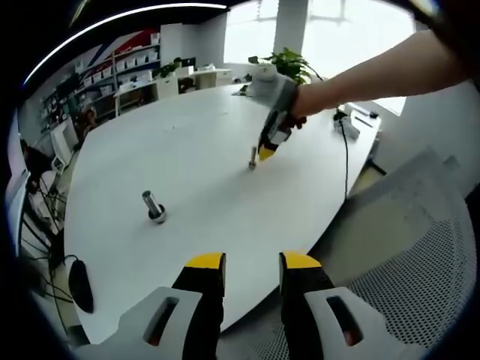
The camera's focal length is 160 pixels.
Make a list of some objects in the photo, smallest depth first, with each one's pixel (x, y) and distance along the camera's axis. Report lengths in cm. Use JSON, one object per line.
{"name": "silver metal bolt", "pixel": [156, 211], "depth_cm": 24.6}
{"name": "white desk", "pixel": [159, 186], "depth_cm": 32.4}
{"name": "green potted plant", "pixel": [292, 64], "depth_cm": 72.8}
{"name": "white desk", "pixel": [207, 79], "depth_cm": 280.0}

